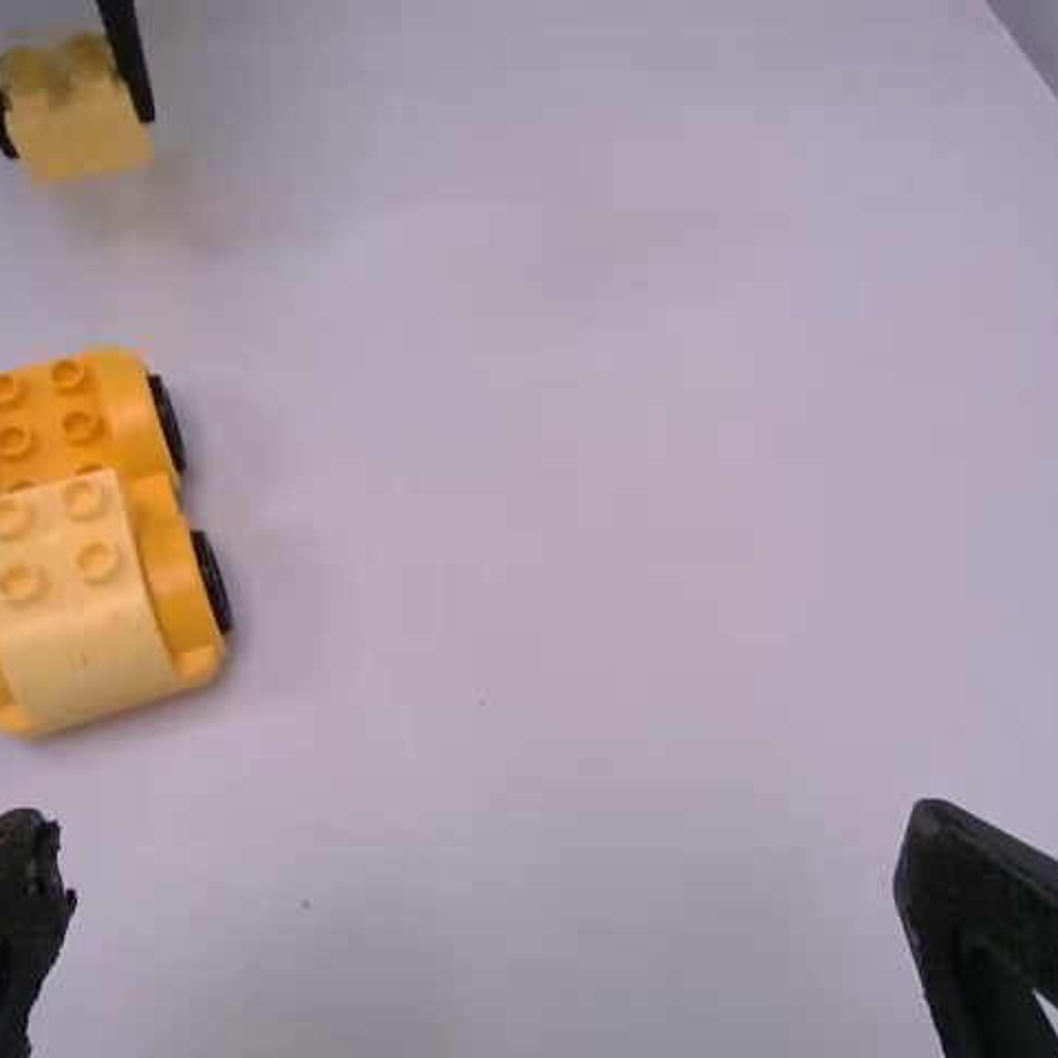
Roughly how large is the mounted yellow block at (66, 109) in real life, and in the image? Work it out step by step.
True size ~ 3.1 cm
Edge pixels: (5, 122), (128, 97)
Apparent size = sqrt((128 - 5)**2 + (122 - 97)**2) = 126 px
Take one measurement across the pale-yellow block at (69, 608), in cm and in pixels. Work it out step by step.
True size ~ 5.2 cm
Edge pixels: (33, 487), (101, 712)
Apparent size = sqrt((101 - 33)**2 + (712 - 487)**2) = 235 px
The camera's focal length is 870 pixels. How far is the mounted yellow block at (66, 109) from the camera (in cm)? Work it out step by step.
Distance = focal length * true size / apparent size = 870 * 3.1 / 126 = 21.4 cm
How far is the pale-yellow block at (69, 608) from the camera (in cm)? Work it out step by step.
Distance = focal length * true size / apparent size = 870 * 5.2 / 235 = 19.3 cm
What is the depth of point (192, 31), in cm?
31.1
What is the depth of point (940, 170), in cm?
32.9
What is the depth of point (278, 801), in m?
0.21
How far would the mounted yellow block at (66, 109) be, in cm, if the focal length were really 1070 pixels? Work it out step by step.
Distance = focal length * true size / apparent size = 1070 * 3.1 / 126 = 26.3 cm
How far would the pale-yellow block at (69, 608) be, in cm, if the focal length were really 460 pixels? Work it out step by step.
Distance = focal length * true size / apparent size = 460 * 5.2 / 235 = 10.2 cm
